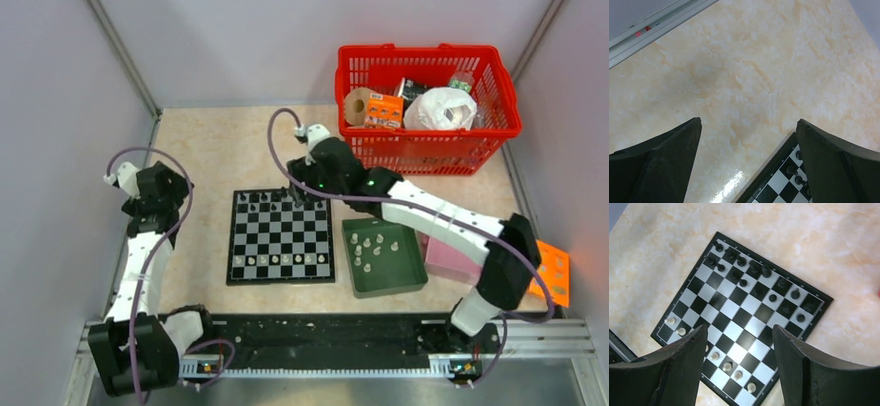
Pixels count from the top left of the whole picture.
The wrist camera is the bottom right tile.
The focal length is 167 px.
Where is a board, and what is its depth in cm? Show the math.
Location: (740, 315)
Edge pixels: (701, 381), (775, 264)
Span in pixels = sqrt((775 - 701)^2 + (381 - 264)^2) = 138 px
Physical span: about 28.4 cm
Depth = focal length * physical span / span in pixels = 167 * 28.4 / 138 = 34.4 cm
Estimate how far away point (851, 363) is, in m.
0.069
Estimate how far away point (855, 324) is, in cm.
30.7
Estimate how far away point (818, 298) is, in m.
0.310
